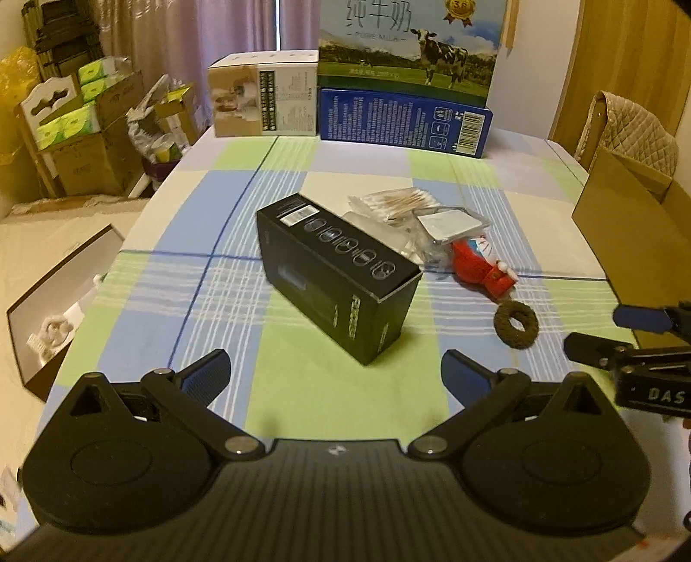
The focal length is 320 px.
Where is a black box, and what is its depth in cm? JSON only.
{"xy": [337, 276], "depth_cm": 20.4}
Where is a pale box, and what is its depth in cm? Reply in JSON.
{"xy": [263, 100], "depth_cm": 45.9}
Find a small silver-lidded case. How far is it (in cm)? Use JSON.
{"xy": [454, 225], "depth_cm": 30.8}
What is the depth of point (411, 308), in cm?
28.2
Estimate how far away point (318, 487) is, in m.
0.05
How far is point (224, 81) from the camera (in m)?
0.43
